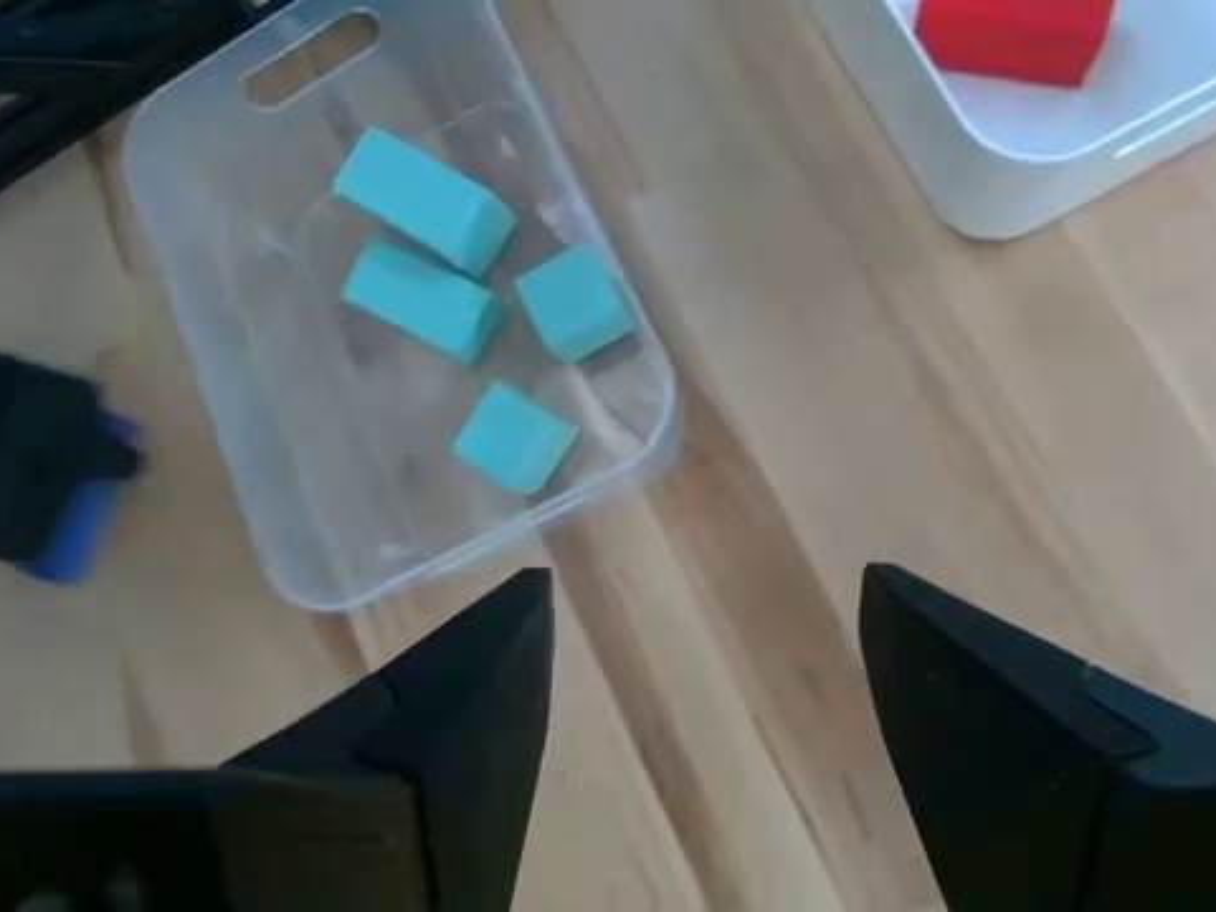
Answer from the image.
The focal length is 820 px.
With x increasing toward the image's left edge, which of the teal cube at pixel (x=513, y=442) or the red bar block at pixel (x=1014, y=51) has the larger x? The teal cube
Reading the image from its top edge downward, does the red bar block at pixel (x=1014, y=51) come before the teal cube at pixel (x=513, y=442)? Yes
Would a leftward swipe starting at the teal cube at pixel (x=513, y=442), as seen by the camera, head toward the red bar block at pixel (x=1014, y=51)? No
